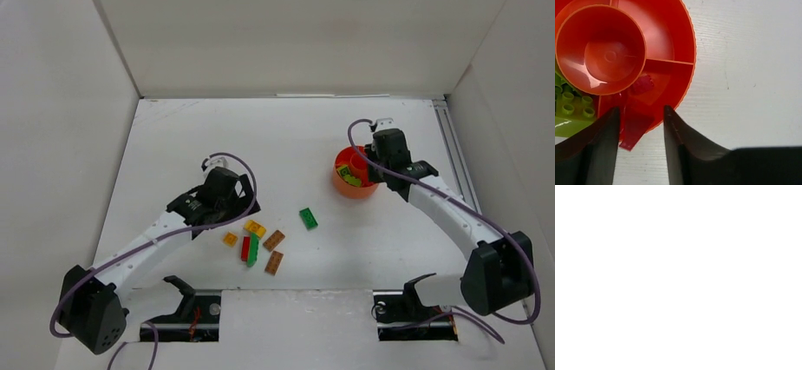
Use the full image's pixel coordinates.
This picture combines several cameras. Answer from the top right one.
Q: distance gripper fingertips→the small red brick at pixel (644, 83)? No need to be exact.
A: 84 mm
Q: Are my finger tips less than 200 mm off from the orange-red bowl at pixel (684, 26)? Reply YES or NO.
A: YES
